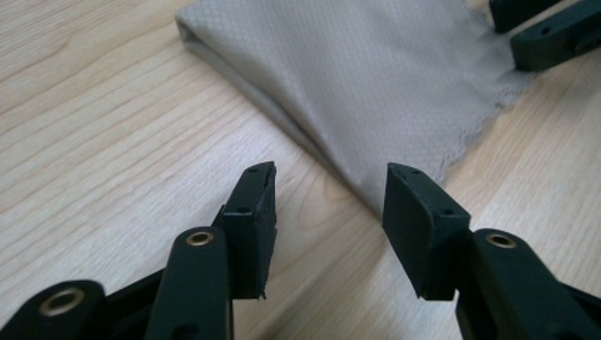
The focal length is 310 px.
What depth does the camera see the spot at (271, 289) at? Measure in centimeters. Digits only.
10.1
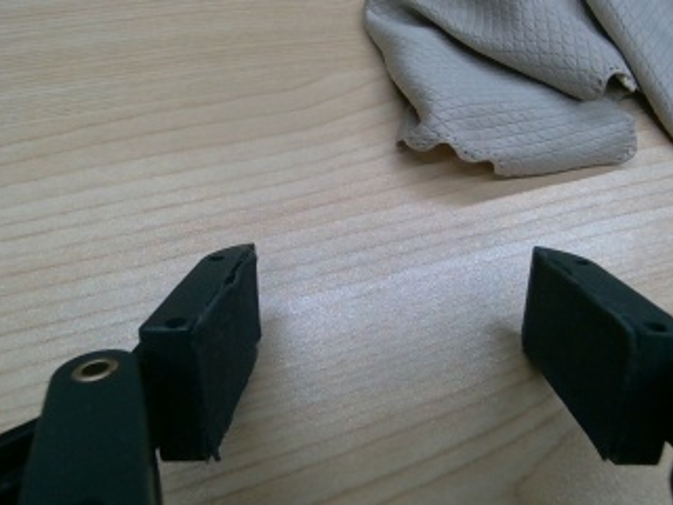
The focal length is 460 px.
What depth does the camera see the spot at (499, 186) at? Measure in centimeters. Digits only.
12.8
